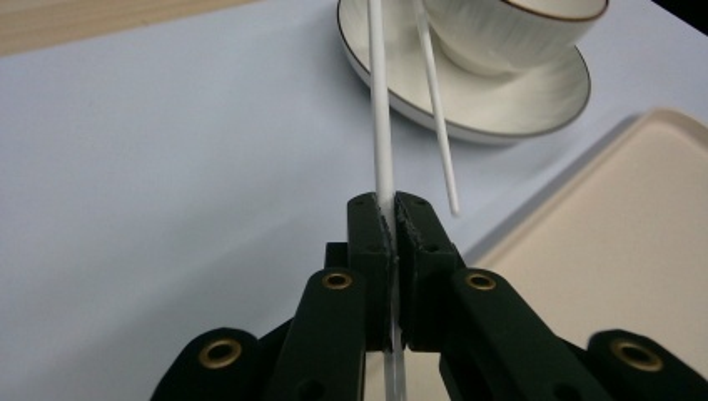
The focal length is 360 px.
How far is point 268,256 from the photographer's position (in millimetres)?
175

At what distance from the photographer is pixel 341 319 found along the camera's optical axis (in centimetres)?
6.1

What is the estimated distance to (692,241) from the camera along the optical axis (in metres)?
0.23

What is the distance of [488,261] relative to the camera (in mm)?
189

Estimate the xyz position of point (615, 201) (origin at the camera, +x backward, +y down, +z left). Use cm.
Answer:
(-23.5, 0.0, -17.0)

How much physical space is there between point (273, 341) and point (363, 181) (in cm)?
15.0

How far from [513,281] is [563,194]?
0.07m

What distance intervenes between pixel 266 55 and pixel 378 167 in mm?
174

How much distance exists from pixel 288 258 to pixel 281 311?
2.6 cm

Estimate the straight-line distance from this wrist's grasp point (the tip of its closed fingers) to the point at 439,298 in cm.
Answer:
3.9

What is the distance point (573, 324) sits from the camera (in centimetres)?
18.3

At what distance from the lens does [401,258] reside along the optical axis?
9.0 centimetres

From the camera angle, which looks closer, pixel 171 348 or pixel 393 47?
pixel 171 348

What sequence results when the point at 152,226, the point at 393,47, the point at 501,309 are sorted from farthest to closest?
the point at 393,47, the point at 152,226, the point at 501,309

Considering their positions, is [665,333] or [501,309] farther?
[665,333]

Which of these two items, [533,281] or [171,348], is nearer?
[171,348]

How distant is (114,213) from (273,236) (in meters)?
0.07

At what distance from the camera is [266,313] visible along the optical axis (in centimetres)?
16.1

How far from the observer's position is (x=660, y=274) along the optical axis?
21.1 cm

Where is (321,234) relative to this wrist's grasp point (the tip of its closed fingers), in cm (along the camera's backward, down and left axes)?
(-7.2, 1.0, 2.6)

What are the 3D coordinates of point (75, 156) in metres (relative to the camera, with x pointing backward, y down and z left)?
(-0.183, -0.023, 0.141)

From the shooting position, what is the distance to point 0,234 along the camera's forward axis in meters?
0.16

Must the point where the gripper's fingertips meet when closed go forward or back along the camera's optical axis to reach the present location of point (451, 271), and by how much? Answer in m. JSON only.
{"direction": "back", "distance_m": 0.036}

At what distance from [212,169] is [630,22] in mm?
451

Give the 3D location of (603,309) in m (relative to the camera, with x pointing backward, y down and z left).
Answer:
(-0.191, 0.058, -0.133)

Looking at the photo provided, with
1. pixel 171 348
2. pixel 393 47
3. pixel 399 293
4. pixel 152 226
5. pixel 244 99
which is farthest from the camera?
pixel 393 47

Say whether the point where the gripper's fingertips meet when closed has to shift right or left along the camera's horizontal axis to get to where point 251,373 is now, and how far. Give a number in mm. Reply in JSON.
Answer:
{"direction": "left", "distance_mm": 25}
